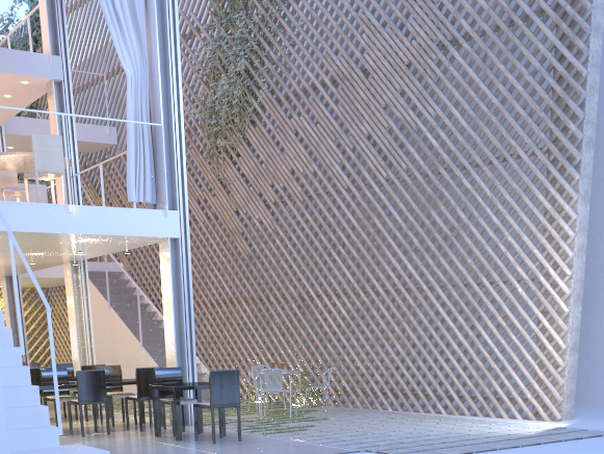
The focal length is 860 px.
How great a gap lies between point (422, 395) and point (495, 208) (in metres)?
1.86

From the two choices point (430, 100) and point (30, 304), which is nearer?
point (430, 100)

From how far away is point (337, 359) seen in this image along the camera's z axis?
24.3ft

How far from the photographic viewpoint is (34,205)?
18.5ft

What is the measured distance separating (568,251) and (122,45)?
3.06 metres

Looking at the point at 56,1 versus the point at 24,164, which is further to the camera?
the point at 56,1

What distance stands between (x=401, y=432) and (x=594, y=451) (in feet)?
4.23

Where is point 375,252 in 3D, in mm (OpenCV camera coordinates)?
(572, 193, 7163)

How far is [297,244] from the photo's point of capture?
786cm

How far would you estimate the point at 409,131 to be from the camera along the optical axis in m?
7.01

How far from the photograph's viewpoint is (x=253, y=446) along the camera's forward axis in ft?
15.7

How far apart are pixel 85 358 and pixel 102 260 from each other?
9.55 ft

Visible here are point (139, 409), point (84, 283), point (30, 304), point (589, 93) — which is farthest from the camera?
point (30, 304)

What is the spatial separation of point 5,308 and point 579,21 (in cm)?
592

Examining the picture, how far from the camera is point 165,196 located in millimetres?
6114

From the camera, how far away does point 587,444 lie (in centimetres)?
464

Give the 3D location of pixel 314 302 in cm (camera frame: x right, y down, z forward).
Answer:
(14, 76, 985)

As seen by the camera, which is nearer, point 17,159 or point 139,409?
point 139,409

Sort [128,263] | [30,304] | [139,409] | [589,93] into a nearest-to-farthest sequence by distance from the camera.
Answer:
[139,409] → [589,93] → [128,263] → [30,304]

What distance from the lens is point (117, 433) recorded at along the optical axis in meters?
5.61

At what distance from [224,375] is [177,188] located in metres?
1.59

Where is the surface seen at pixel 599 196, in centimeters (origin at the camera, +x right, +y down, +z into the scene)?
(217, -18, 699)

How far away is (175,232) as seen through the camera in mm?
6142
